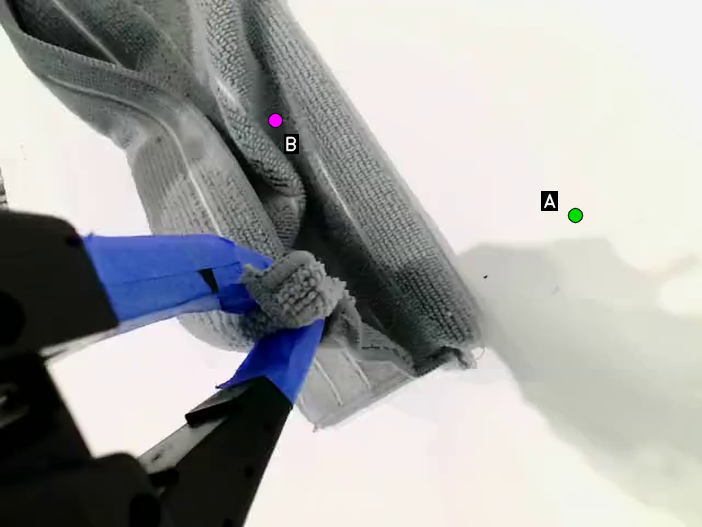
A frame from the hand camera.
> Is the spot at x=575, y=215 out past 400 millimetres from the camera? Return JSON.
{"value": false}
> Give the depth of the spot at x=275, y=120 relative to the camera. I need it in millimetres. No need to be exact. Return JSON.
{"value_mm": 173}
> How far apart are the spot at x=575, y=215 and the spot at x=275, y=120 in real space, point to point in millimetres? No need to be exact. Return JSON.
{"value_mm": 107}
